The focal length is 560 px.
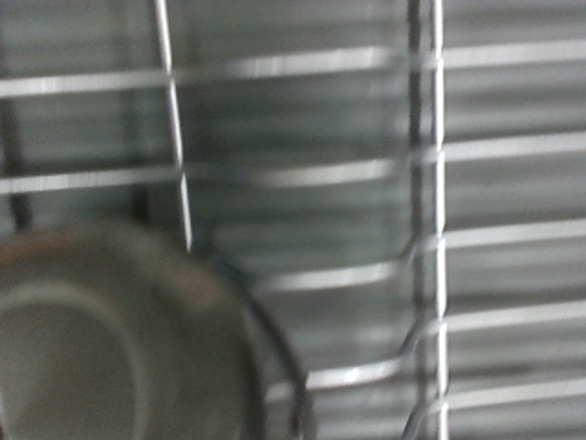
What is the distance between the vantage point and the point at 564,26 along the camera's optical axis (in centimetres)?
20.8

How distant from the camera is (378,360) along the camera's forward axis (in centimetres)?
22.8

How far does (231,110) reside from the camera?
21.0 centimetres

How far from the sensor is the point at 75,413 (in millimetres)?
127

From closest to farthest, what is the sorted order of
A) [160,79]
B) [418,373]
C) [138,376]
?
[138,376] < [160,79] < [418,373]

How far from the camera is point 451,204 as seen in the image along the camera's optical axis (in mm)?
219

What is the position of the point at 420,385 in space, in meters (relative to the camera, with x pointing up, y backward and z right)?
(-0.069, -0.231, 0.048)

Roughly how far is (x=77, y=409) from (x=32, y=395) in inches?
0.46

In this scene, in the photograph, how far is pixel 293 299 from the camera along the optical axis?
0.222m

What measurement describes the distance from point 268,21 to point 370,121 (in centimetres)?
5.3

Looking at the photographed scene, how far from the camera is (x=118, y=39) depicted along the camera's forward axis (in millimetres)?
203

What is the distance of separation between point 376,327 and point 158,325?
111 millimetres

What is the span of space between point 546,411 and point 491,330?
0.143 ft

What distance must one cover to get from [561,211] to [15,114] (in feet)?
0.688

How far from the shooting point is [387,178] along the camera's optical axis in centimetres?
21.8

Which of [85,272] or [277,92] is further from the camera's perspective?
[277,92]

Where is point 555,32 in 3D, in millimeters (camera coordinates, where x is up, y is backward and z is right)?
(69, -208, 94)

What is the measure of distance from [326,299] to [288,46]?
98 millimetres

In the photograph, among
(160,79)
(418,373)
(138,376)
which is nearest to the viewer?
(138,376)

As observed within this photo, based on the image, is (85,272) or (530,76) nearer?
(85,272)

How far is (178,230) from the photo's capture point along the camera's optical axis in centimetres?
21.6

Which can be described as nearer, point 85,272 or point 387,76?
point 85,272

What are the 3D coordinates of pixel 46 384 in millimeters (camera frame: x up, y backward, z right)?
(-38, -130, -59)
